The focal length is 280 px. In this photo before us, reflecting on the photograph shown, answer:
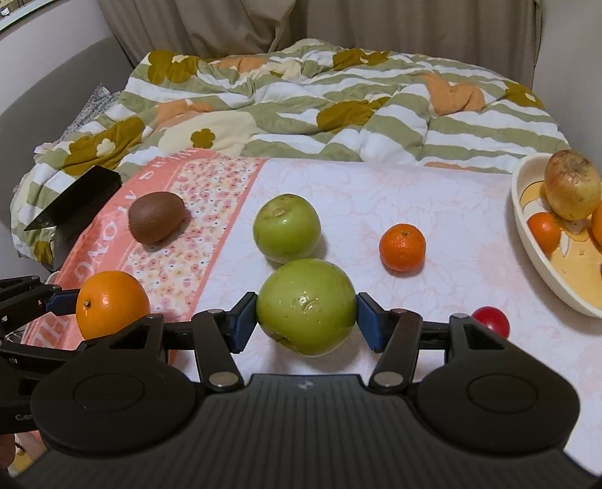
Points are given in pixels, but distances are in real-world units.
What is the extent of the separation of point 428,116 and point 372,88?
20.2 cm

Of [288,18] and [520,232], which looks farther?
[288,18]

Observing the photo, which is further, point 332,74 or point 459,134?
point 332,74

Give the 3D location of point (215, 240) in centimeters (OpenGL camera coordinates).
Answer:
(-8.1, -0.9, -25.0)

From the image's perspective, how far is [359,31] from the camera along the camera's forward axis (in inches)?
41.38

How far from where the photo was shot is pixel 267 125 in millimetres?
672

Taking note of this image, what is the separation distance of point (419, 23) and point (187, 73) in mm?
1003

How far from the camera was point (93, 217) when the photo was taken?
2.022 ft

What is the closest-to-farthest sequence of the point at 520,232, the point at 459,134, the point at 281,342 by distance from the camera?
the point at 281,342 → the point at 520,232 → the point at 459,134

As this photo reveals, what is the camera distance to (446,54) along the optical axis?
1.005 m

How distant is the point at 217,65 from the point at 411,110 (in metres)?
0.714

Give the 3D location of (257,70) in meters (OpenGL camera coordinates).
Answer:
(-0.161, 0.562, -0.861)

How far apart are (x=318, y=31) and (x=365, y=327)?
135.5 cm

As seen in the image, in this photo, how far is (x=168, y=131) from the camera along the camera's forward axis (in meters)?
0.693

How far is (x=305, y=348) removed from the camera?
11.5 cm

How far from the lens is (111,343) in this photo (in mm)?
64

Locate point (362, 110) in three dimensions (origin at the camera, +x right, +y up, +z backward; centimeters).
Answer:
(14.4, 29.4, -63.4)

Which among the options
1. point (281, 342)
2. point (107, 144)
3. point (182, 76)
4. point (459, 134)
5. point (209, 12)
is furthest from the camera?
point (209, 12)

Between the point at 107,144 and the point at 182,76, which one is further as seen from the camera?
the point at 182,76

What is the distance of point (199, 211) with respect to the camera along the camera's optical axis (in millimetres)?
277

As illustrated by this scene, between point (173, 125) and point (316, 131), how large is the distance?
1.364 ft

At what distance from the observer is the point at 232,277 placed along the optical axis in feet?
0.733

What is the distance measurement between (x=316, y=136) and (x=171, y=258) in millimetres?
503
